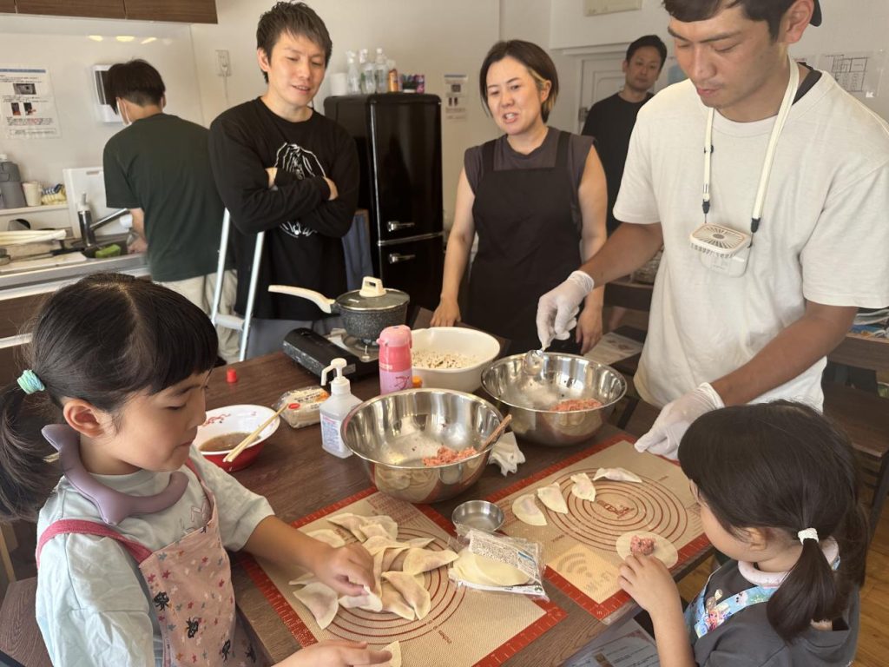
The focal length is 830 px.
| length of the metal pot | 1.0 ft |
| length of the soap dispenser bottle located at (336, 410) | 0.6 ft |
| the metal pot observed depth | 6.0 ft |
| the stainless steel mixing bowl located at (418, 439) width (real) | 0.9 ft |
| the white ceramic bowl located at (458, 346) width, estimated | 0.6 ft |
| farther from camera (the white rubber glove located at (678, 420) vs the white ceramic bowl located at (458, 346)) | the white ceramic bowl |
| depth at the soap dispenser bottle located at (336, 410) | 5.0 ft |
